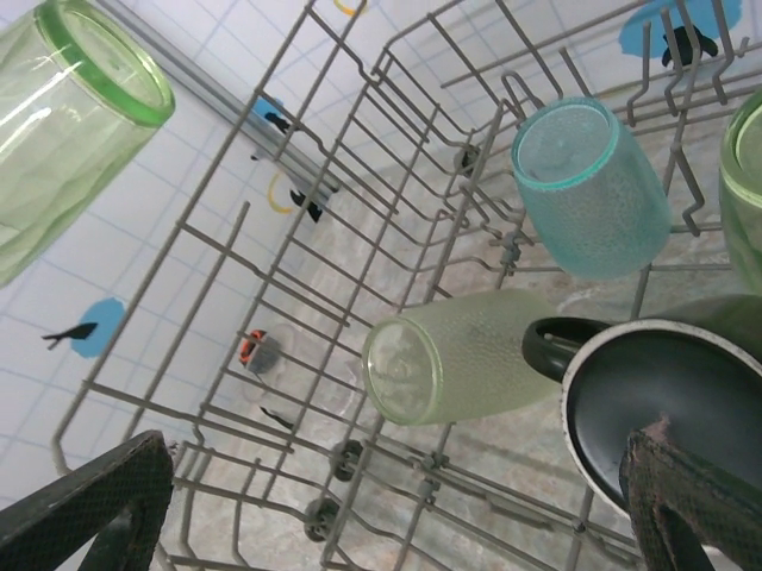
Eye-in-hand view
Trimming the image upward from its lower edge, which of the teal cup near (592, 183) or the black mug is the first to be trimmed off?
Options: the black mug | the teal cup
the black mug
Sweeping a ruler's edge top-to-bottom across the picture, which object does it meet first, the teal cup near (592, 183) or the black mug?
Options: the black mug | the teal cup
the teal cup
If the photo were cut along a vertical line running between the black mug and the held cup near (60, 119), which piece would hold the black mug, the left or right one?
Options: right | left
right
If one person said the black mug is left of the held cup near (60, 119) and another said the held cup near (60, 119) is left of the black mug, which claim would be right, the first claim or the second claim?
Options: the first claim | the second claim
the second claim
Which edge of the teal cup near (592, 183), right or left as the camera sees it, should a person grab to hold it at the end farthest from the gripper?
Options: left | right
right
